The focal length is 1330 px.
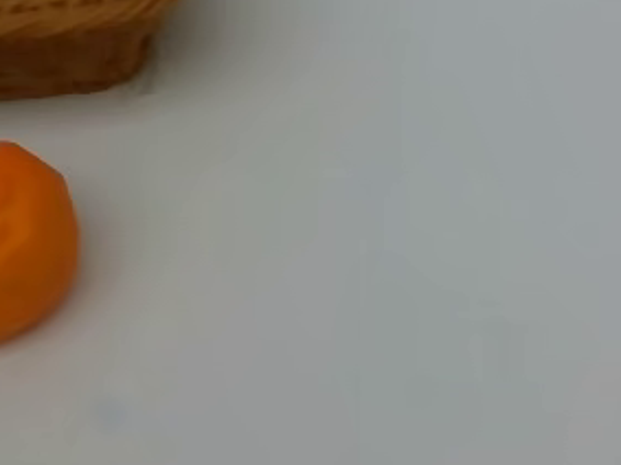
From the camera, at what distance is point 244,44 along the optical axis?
0.571 metres

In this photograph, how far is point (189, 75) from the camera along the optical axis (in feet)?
1.836

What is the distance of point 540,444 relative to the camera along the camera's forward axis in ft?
1.444

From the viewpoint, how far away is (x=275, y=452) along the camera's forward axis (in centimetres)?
43.9

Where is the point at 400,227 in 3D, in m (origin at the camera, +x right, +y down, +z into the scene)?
(0.033, -0.002, 0.500)

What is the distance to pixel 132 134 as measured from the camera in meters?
0.537

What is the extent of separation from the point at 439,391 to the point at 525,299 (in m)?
0.050

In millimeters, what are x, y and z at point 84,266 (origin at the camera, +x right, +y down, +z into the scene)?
(-84, 13, 492)

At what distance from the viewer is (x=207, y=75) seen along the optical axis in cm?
55.9

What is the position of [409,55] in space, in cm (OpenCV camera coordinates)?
(4.1, -7.4, 56.3)

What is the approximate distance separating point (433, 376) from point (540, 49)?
6.71 inches

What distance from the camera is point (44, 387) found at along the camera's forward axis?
0.458m

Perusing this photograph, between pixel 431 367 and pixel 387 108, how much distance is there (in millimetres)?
127

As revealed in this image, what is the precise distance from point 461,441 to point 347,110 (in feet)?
0.519

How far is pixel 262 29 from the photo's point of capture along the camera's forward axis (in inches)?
22.77

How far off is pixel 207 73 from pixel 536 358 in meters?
0.189

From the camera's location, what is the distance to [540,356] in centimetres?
46.2

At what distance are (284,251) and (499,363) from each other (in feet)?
0.288
